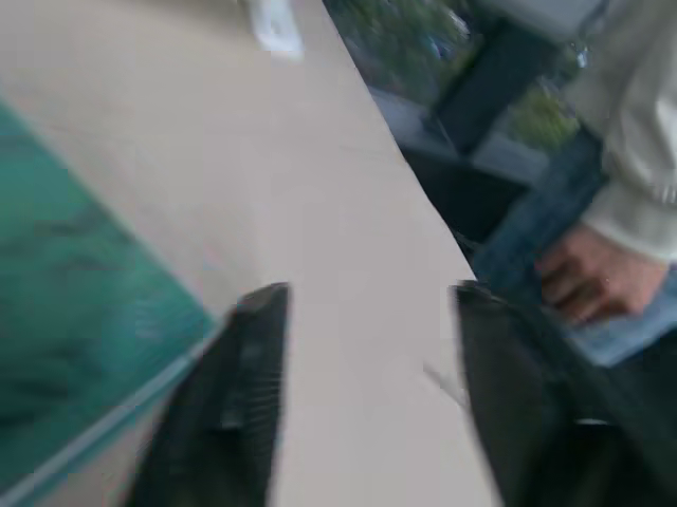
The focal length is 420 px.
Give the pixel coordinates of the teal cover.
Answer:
(62, 349)

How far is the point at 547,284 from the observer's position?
483 mm

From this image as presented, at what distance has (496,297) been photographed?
0.283ft

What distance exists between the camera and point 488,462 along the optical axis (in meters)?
0.082

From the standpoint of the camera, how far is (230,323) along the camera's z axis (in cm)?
8.0

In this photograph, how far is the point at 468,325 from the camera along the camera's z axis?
0.094 metres

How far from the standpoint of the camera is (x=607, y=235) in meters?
0.435
